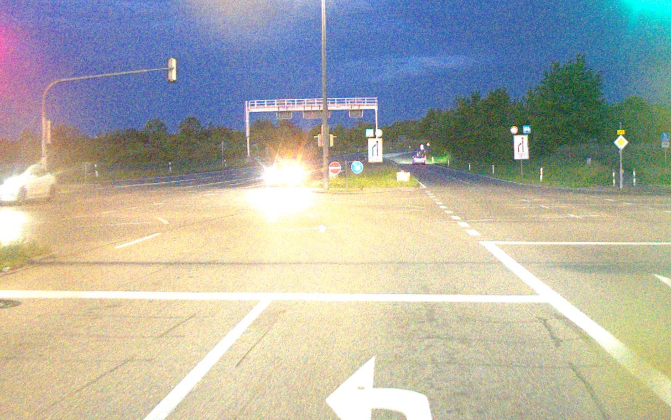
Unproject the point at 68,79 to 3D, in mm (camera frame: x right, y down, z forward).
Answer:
(-13921, -6516, 47860)

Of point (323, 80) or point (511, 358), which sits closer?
point (511, 358)

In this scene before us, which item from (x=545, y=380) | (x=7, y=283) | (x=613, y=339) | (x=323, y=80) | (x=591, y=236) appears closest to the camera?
(x=545, y=380)

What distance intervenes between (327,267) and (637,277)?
458cm

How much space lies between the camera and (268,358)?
7.30m

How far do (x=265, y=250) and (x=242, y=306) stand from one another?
657 centimetres

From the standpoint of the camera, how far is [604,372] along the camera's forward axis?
6.72 meters

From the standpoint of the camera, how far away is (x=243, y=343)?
7.99 metres

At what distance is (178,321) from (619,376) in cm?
448

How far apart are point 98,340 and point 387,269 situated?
5.87m

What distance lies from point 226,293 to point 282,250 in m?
5.44

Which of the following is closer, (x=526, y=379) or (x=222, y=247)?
(x=526, y=379)

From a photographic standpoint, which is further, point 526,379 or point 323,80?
point 323,80

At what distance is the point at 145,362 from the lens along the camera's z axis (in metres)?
7.19

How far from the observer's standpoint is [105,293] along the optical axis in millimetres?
11018

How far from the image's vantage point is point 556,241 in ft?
58.9

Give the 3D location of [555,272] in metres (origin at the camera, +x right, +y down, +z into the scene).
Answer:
(3.21, 0.88, 12.87)

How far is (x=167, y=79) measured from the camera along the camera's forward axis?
1923 inches

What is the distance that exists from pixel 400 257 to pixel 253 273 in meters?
3.03

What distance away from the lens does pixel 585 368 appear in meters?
6.80

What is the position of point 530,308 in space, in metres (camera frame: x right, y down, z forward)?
(2.11, 1.02, 9.58)

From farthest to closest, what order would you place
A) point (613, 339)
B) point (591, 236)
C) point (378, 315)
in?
point (591, 236) → point (378, 315) → point (613, 339)

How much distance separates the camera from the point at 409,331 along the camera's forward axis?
8.44 m
